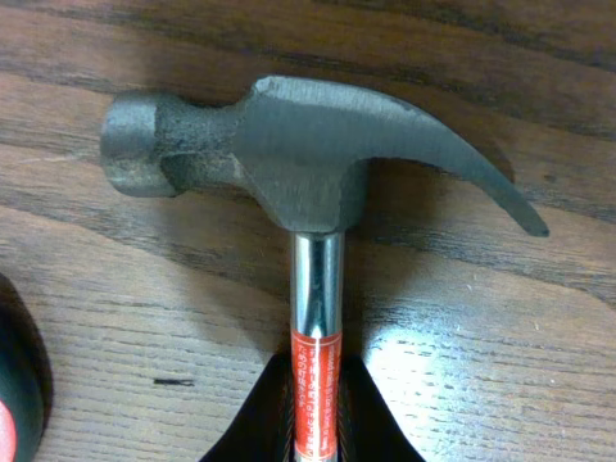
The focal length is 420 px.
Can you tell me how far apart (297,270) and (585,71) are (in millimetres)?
58

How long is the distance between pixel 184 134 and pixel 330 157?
0.96 inches

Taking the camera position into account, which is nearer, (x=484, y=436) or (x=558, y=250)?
(x=558, y=250)

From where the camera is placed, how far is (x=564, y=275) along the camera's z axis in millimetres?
80

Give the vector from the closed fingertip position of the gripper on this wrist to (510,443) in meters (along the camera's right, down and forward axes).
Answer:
(0.048, 0.019, 0.006)

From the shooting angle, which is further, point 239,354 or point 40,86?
point 239,354

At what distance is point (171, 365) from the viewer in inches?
3.91

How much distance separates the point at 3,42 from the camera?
70mm

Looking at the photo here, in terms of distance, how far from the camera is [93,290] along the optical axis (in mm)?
92

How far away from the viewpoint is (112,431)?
4.39 inches

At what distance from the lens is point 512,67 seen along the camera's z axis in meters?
0.065

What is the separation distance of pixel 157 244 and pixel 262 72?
40 millimetres

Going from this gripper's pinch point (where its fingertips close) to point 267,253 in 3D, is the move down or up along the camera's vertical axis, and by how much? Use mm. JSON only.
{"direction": "up", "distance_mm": 29}

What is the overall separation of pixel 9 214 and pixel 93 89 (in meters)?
0.034

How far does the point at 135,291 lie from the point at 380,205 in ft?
0.181

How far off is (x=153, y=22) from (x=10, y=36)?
0.025m

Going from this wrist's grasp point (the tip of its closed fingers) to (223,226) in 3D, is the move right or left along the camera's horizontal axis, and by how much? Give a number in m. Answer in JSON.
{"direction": "left", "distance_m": 0.018}

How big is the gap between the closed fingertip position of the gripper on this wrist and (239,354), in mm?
19

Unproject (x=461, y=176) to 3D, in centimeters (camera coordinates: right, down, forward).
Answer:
(2.7, -1.0, 7.2)

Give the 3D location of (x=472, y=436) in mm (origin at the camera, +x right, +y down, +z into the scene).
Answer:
(41, 51, 101)

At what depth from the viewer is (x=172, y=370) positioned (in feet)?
0.328

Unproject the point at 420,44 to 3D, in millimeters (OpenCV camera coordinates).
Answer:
(18, -29, 64)

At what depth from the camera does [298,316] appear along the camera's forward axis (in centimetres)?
7.9

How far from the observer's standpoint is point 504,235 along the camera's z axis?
7.7cm

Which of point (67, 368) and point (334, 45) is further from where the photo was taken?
point (67, 368)
